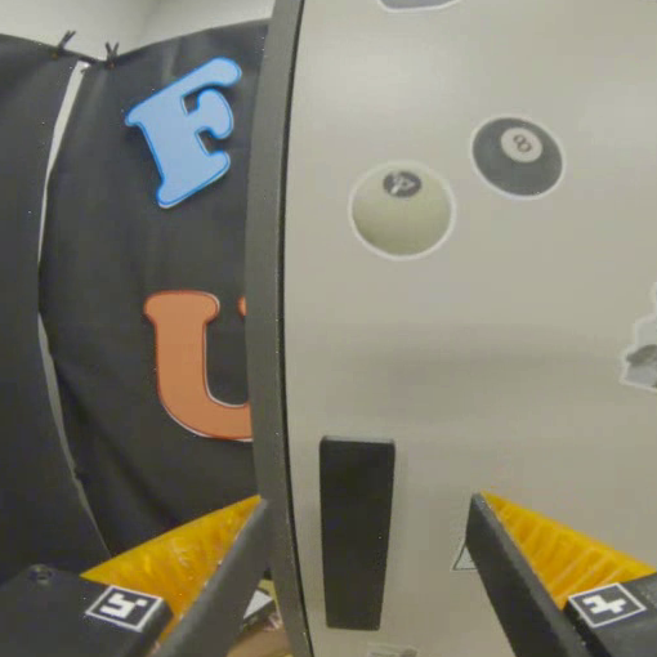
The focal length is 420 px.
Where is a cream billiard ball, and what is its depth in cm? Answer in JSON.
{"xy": [402, 209], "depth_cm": 18.7}
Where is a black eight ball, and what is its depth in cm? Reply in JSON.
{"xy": [517, 156], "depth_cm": 17.5}
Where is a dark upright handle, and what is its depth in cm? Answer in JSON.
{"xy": [356, 532], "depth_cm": 22.1}
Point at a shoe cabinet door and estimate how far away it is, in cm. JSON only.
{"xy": [540, 384], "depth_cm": 19.5}
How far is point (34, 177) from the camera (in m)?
0.660
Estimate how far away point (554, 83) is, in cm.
16.3
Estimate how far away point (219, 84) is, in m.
0.636
